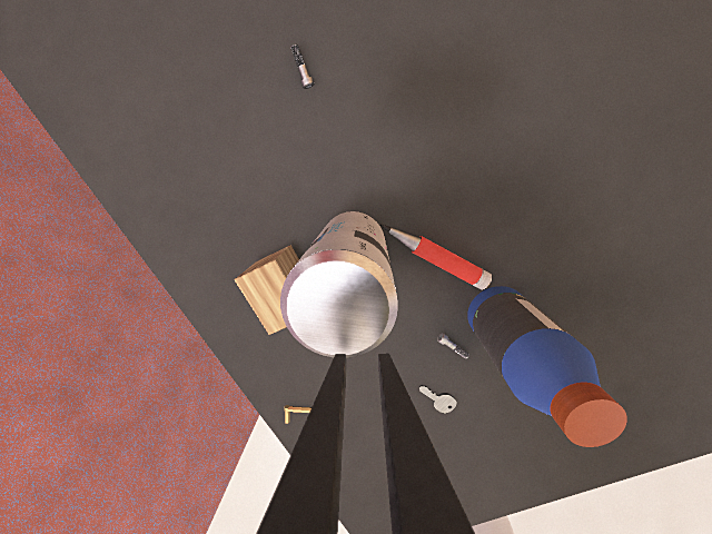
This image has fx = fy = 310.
Taking depth into account, the block near (x=267, y=286) and the bottle near (x=545, y=366) are 19 cm apart.
Looking through the camera, the spot at pixel (x=517, y=488) is about 34 cm away.
The image puts the can near (x=342, y=289) at a depth of 13 cm.
The distance between the lens and the hex key near (x=294, y=408) is 31 cm.
In camera coordinates, the bottle near (x=545, y=366) has a depth of 18 cm.
Measured from the camera, the bolt near (x=445, y=340) is 28 cm away.
The spot at pixel (x=116, y=50) is at a depth of 23 cm.
The distance from the camera to the spot at pixel (x=48, y=203) is 57 cm.
